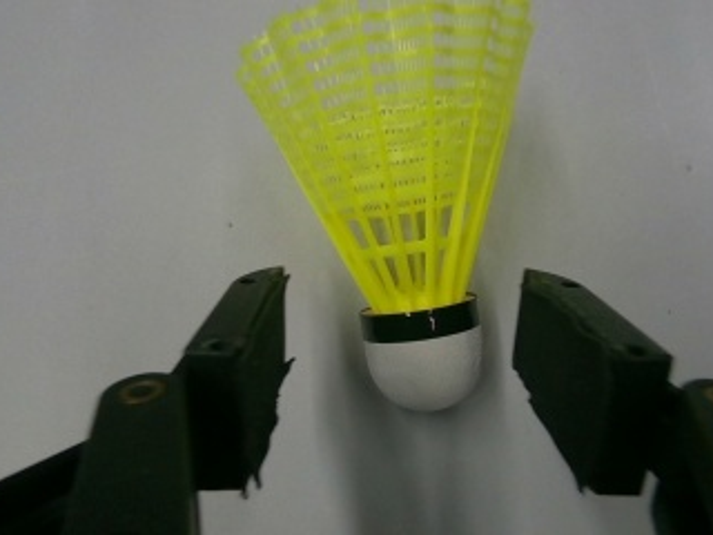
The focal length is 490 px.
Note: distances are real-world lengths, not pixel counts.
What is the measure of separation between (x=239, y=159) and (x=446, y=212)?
7.2cm

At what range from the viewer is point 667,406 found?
66 mm

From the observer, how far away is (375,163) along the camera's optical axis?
0.304 ft

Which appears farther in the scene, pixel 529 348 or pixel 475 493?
pixel 475 493

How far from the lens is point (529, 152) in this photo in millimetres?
136

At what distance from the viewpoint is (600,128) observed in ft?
0.449

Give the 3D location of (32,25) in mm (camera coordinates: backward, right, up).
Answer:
(-161, -109, 82)

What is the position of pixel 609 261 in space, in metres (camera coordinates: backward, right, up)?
(-0.126, 0.066, 0.001)

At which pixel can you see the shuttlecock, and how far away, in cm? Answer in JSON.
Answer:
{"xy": [406, 168], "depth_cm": 9.2}

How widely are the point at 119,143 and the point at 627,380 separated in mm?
146

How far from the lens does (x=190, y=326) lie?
130 millimetres

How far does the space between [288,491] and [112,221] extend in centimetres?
9.0

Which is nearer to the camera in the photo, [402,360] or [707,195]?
[402,360]

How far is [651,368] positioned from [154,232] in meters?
0.124

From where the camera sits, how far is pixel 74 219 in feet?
0.464

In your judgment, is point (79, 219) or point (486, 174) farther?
point (79, 219)

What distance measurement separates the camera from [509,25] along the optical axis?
8.8cm

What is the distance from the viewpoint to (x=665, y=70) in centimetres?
14.0
